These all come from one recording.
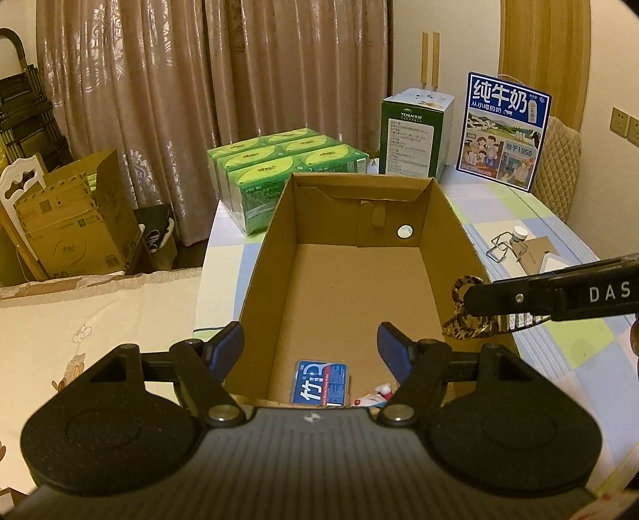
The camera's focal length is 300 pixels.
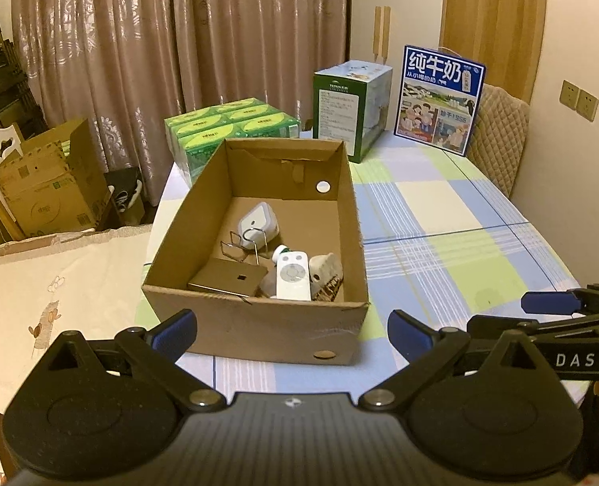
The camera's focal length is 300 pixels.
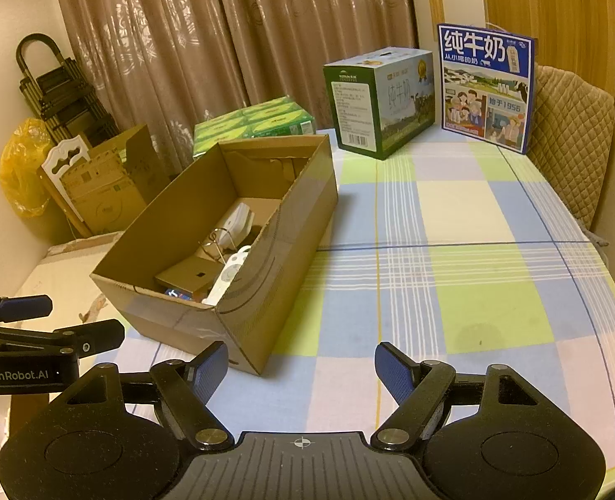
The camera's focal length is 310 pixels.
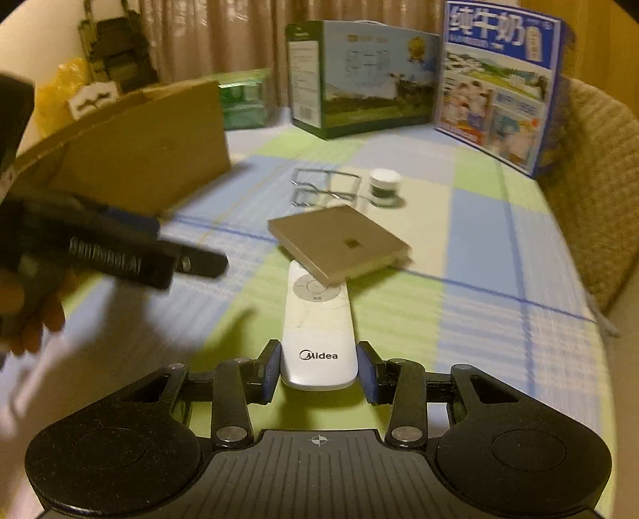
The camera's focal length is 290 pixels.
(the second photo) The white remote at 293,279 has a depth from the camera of 370 mm.
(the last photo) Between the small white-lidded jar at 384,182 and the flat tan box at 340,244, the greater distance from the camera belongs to the small white-lidded jar.
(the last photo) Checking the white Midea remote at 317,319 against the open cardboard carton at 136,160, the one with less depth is the white Midea remote.
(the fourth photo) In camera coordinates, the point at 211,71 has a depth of 1331 mm.
